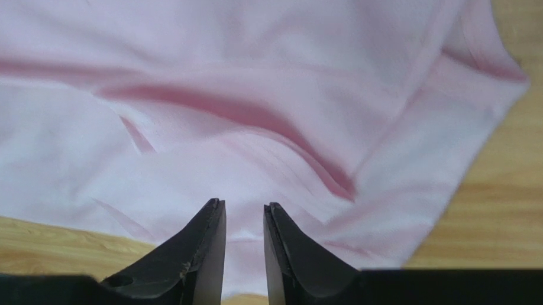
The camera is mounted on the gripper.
> Please report the distance between the lens and point column 361, row 39.
A: 10.5 cm
B: 35.7 cm
C: 19.3 cm
D: 66.0 cm
C
> Point column 409, row 236 to point column 119, row 194, how far?
A: 21.8 cm
B: 39.6 cm
A
> For this image, is the camera closer to point column 206, row 208 or not, when compared with point column 409, row 236?
A: No
B: Yes
B
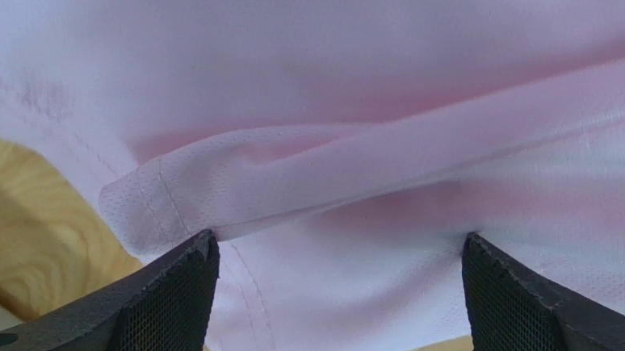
> Please report the distance between the lens and point column 136, row 332.
A: 9.2 cm
B: 4.9 cm
C: 17.2 cm
D: 2.6 cm
A
> Point column 14, row 296 to point column 595, row 40, how far?
A: 39.8 cm
B: 23.3 cm
B
> For this image, is the camera closer to point column 74, row 269 or not, when compared with point column 361, row 3?
A: No
B: Yes
A
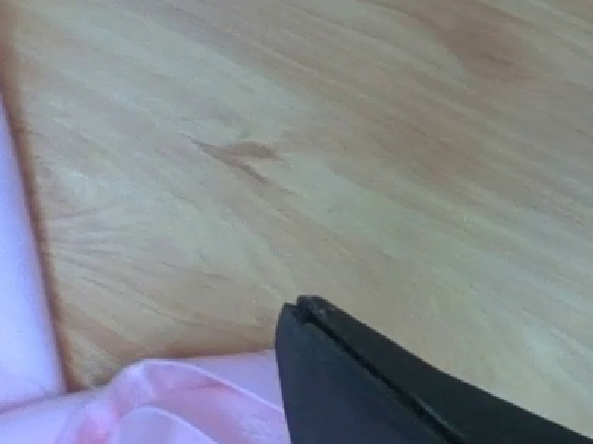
> Please report the distance between the lens and point column 302, row 381.
A: 13.9 cm
B: 30.9 cm
C: 20.8 cm
D: 9.4 cm
A
> Point column 302, row 381 to point column 381, row 3, how far?
A: 31.4 cm
B: 17.9 cm
B
> For this image, is the camera closer to point column 317, row 53 or not, when compared with point column 389, row 368?
A: Yes
B: No
B
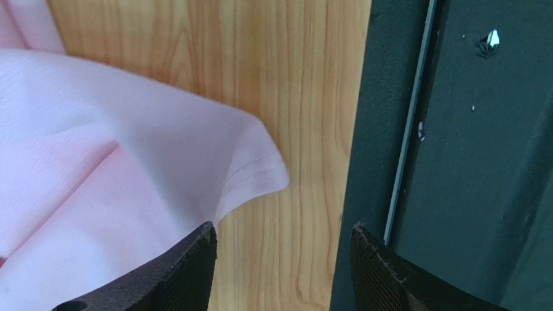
> Please report the distance between the lens and point column 168, row 181.
A: 1.7 cm
B: 16.9 cm
C: 7.9 cm
D: 3.7 cm
B
> Point column 83, row 7 to point column 187, row 171, how far?
A: 7.5 cm
B: 16.4 cm
A
